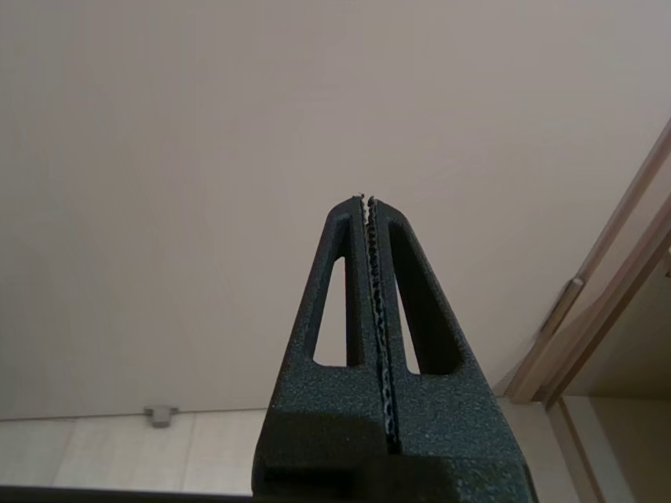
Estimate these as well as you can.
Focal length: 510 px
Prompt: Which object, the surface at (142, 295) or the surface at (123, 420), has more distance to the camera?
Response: surface at (123, 420)

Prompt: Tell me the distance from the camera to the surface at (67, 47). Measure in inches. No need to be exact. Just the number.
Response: 17

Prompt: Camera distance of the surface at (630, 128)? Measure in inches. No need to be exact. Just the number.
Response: 21

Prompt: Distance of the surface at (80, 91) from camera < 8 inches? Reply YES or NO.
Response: NO

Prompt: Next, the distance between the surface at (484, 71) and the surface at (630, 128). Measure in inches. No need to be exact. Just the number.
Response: 7

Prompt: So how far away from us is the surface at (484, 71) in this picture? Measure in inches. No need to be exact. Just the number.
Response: 19

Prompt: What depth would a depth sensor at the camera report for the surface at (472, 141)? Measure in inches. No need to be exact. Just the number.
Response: 21

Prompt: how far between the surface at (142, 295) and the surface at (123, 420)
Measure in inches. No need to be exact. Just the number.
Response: 12

